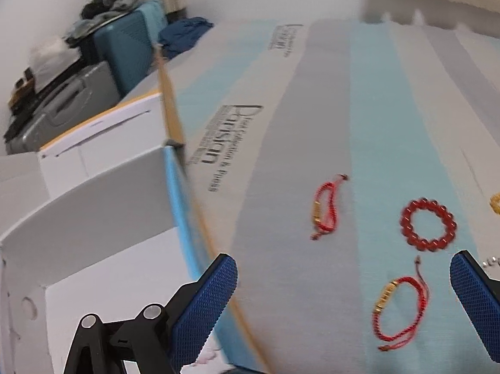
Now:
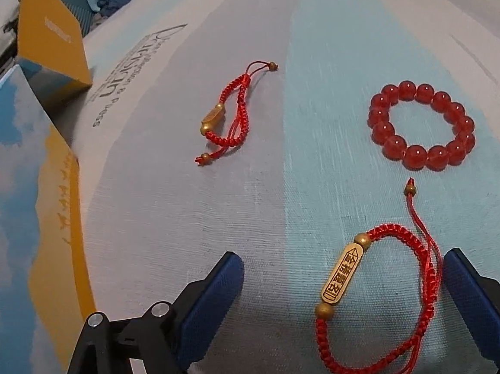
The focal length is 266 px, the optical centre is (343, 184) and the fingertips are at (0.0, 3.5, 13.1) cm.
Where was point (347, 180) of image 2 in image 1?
[388, 253]
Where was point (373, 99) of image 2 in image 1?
[403, 209]
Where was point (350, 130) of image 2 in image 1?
[390, 227]
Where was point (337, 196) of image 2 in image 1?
[383, 260]
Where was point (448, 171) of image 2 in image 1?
[439, 252]
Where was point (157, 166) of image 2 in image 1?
[281, 235]
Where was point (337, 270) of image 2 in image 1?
[383, 293]
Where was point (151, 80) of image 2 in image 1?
[251, 162]
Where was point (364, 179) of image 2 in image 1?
[396, 253]
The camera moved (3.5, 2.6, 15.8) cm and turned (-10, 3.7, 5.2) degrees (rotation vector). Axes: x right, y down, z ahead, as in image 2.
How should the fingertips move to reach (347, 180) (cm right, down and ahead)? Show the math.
Same point in image 1: (388, 253)
Lens distortion: too large to triangulate
Depth by eye ≈ 14.3 cm
Right of the camera = (x - centre x) × depth / focal length = (347 - 343) × 14.3 / 266 = 0.2 cm
Down from the camera = (y - centre y) × depth / focal length = (180 - 184) × 14.3 / 266 = -0.2 cm
Offset = (right, down, depth) - fingertips = (0.2, -0.2, 14.3) - (0.0, 3.5, 13.1) = (0.2, -3.7, 1.2) cm
Is that point where the fingertips would close? no
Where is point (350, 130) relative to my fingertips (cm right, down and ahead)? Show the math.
Same point in image 1: (390, 227)
Lens distortion: small
Without the rotation = (390, 227) rotated by (10, -3.7, -5.2) degrees = (374, 177)
Shift in y = 177 - 130 = 47 px
Pixels from centre = 177 - 184 = -7 px
Depth = (focal length × move down - pixels from centre × move ahead) / shift = (266 × 2.6 - (-7) × 15.8) / 47 = (691.6 - (-110.6)) / 47 = 802.2 / 47 = 17.1 cm
Right of the camera = (x - centre x) × depth / focal length = (350 - 343) × 17.1 / 266 = 0.5 cm
Down from the camera = (y - centre y) × depth / focal length = (130 - 184) × 17.1 / 266 = -3.5 cm
Offset = (right, down, depth) - fingertips = (0.5, -3.5, 17.1) - (0.0, 3.5, 13.1) = (0.5, -7.0, 4.0) cm
Is that point where the fingertips would close? no
